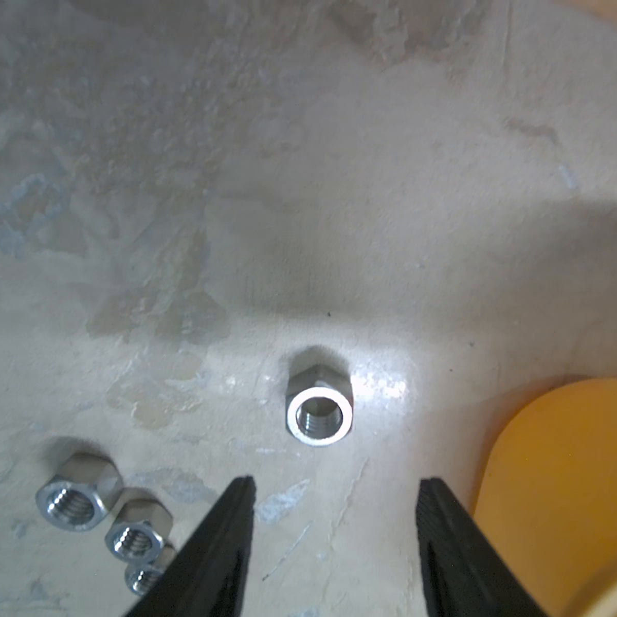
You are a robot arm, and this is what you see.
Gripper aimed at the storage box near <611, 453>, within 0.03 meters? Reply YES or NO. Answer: NO
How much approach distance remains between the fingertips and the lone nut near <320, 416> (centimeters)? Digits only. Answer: 3.5
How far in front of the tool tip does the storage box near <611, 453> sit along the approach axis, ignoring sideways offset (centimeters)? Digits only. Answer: 0.6
